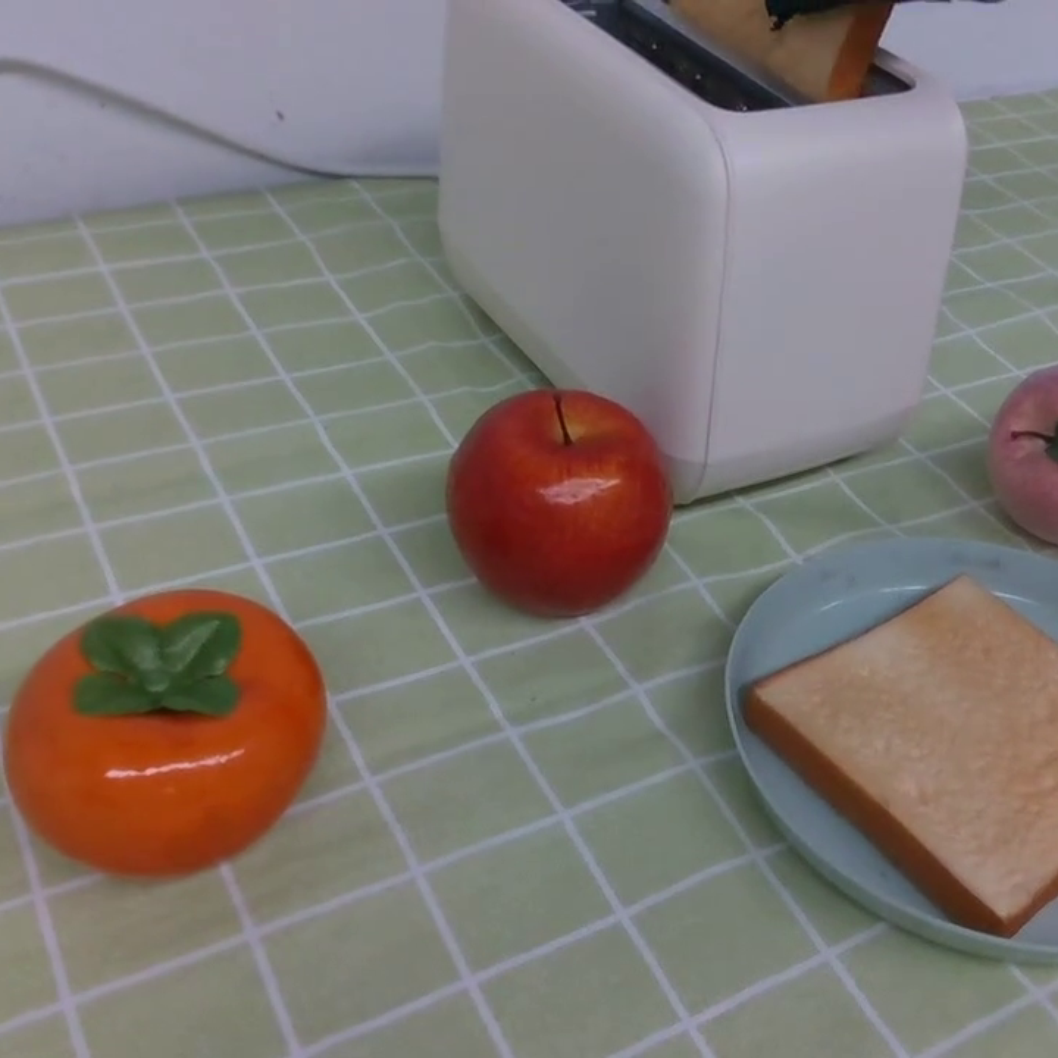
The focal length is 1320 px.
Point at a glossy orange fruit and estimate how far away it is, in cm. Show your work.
Pixel: (165, 729)
Opposite edges: (106, 614), (227, 857)
Span in the image = √((227 − 106)² + (857 − 614)²) = 271 px
True span ≈ 7.6 cm
Depth = focal length × true span / span in the image = 1320 × 7.6 / 271 = 37.0 cm
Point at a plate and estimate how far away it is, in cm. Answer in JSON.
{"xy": [857, 582], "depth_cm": 50.8}
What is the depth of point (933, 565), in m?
0.519
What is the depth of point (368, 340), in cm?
61.9
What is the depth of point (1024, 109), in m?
1.019
